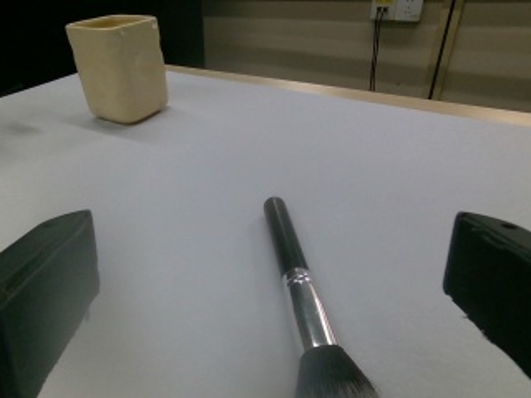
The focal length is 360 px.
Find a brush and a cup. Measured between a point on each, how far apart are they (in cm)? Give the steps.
Brush: at (331, 377), depth ≈ 14.2 cm
Cup: at (113, 40), depth ≈ 37.4 cm
Gap across the image ≈ 28.8 cm
Depth gap = 37.4 − 14.2 = 23.2 cm
Straight-line distance = √(gap across the image² + depth gap²) = √(28.8² + 23.2²) = 37.0 cm
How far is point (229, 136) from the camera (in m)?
0.386
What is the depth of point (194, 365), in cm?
17.5
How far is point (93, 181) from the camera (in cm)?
32.6
